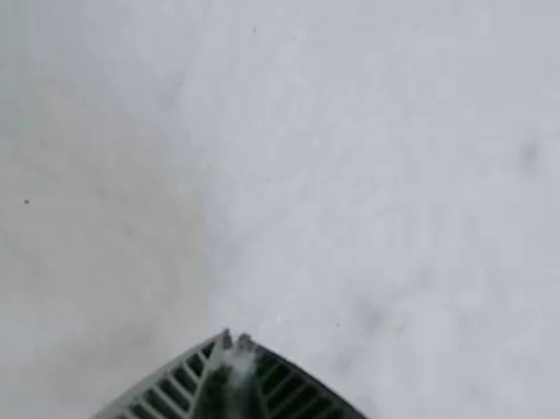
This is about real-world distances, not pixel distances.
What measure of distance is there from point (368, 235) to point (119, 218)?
6.0 cm

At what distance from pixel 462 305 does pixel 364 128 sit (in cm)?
5.0

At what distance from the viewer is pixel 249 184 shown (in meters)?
0.14

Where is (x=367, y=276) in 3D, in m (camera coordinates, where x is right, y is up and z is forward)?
(0.021, -0.017, 0.146)

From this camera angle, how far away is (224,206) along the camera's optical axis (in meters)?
0.14

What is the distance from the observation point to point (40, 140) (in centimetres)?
14.2

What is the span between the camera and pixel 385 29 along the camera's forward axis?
0.490ft

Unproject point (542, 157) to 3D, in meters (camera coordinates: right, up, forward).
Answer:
(0.065, 0.013, 0.151)

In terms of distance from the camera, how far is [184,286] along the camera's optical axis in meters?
0.14

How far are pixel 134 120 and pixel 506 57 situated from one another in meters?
0.09

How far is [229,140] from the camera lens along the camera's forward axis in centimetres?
14.5

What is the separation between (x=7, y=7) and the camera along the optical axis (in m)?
0.14

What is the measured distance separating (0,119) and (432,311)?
0.11 metres

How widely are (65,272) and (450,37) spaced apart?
109 mm

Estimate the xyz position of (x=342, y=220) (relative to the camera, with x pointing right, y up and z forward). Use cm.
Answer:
(1.5, -0.3, 14.6)

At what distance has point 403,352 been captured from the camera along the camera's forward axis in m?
0.15

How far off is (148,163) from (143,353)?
46 millimetres

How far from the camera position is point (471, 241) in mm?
148
